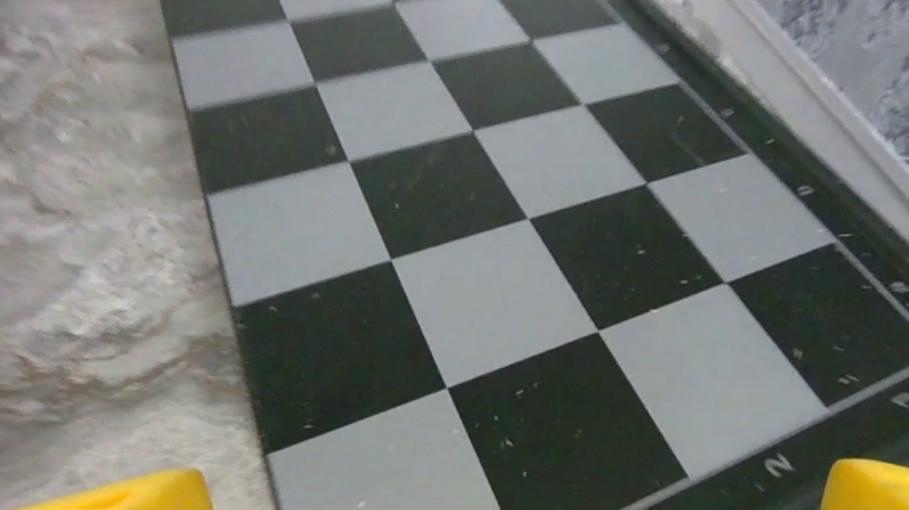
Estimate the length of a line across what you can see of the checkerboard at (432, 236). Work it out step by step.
Actual size ≈ 17.1 cm
Edge pixels: (227, 284), (785, 154)
Apparent size = √((785 - 227)² + (284 - 154)²) = 573 px
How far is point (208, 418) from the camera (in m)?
0.17
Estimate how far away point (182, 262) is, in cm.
20.6
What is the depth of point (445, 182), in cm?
18.2
